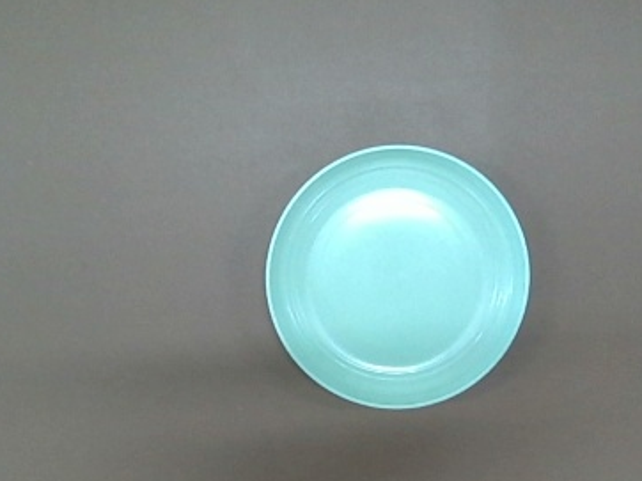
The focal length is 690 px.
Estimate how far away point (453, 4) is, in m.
0.506
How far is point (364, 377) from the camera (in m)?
0.535
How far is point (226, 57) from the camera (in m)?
0.509
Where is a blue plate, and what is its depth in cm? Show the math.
Position in the image: (396, 270)
Edge pixels: (266, 276), (529, 276)
Apparent span = 529 - 266 = 263 px
Real span ~ 19.6 cm
Distance = focal length * real span / apparent span = 690 * 19.6 / 263 = 51.4 cm
